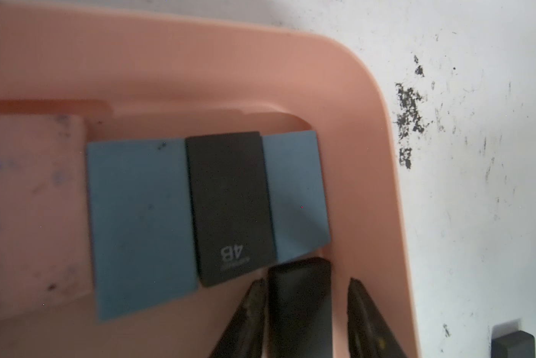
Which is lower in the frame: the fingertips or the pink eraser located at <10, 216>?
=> The fingertips.
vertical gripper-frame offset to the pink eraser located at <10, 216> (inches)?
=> 1.9 in up.
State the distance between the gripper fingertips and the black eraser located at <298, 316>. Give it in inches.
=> ~0.4 in.
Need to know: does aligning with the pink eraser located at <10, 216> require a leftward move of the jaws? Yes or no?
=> Yes.
